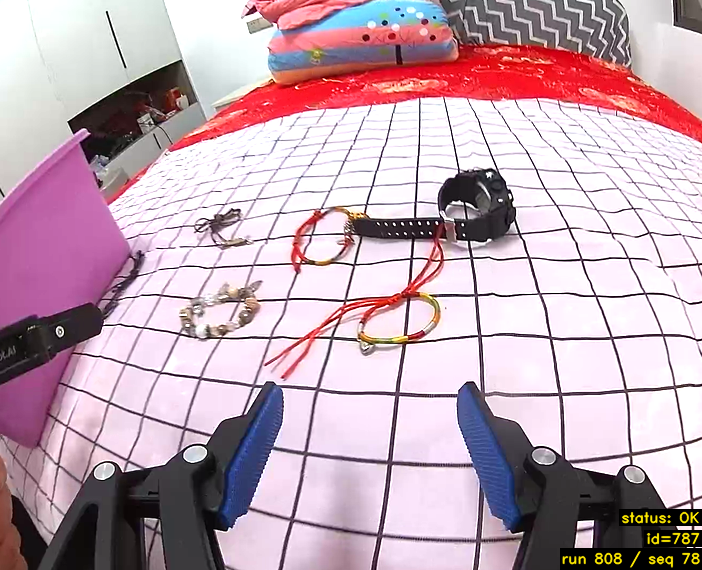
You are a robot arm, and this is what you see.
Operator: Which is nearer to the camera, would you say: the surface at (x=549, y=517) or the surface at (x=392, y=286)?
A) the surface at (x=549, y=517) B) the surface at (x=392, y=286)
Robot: A
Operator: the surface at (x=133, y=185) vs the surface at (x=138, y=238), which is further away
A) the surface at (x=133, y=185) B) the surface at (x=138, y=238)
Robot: A
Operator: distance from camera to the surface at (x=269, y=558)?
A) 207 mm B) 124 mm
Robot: B
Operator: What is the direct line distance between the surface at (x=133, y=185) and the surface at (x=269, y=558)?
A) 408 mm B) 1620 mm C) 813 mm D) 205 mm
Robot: C
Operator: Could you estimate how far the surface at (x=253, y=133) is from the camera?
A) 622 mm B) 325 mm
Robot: A
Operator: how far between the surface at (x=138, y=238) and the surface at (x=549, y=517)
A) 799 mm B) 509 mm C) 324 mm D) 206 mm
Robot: B
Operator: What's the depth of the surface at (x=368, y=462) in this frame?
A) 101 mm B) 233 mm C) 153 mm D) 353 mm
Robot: C
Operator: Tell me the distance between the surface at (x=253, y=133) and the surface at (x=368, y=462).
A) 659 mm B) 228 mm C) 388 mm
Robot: A
